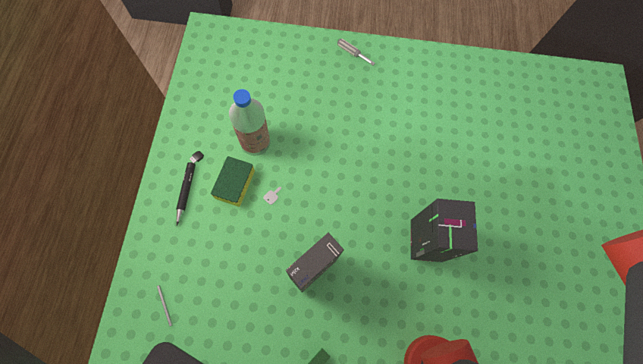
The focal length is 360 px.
<question>How far into the scene is the marker seen at 185,190, counting from the camera?
1) 0.749 m
2) 1.283 m</question>
<answer>1)</answer>
<question>i need the depth for the box seen at 315,262
1) 2.000 m
2) 3.787 m
3) 1.056 m
4) 0.558 m</question>
<answer>4)</answer>
<question>Judging by depth only, is the point at 161,348 nearer to the viewer than the point at 129,8?
1) Yes
2) No</question>
<answer>1)</answer>
<question>Find the depth of the bottle seen at 249,123.
1) 1.073 m
2) 0.671 m</question>
<answer>2)</answer>
<question>Which is farther from the spot the photo was taken from, the point at 18,339 or the point at 418,250?
1) the point at 18,339
2) the point at 418,250</question>
<answer>1)</answer>
